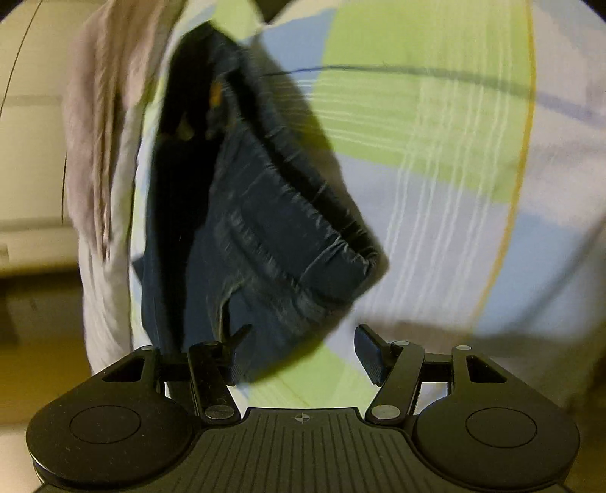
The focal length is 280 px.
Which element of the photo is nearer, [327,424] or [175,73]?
[327,424]

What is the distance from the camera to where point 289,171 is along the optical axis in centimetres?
18.6

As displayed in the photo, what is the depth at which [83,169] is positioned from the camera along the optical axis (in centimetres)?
50.8

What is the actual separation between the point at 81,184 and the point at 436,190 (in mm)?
761

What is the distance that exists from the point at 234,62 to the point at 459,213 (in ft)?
0.795

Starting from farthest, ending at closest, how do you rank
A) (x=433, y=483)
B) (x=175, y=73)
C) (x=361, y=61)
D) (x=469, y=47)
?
(x=175, y=73), (x=361, y=61), (x=469, y=47), (x=433, y=483)

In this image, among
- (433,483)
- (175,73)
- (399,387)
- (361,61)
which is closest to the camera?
(433,483)

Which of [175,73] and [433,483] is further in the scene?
[175,73]

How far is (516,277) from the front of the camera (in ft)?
0.377

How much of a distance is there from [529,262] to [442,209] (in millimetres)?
57

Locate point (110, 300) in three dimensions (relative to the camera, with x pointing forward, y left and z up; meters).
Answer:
(0.658, 0.561, -0.110)

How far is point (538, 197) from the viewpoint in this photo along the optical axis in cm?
10.2

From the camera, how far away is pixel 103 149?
1.705 ft

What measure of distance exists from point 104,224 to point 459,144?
30.47 inches

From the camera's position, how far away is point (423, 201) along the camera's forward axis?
0.147m

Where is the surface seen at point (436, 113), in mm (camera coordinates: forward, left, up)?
(130, -72, 83)

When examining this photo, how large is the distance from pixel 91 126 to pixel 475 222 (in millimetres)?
759

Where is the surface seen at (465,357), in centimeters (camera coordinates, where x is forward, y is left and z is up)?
(7.7, -5.1, -3.1)

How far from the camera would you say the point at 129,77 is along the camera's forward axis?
0.458 meters

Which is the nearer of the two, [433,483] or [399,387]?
[433,483]

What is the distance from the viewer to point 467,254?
133 mm

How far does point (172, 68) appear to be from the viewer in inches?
9.37

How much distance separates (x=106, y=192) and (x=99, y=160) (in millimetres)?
88
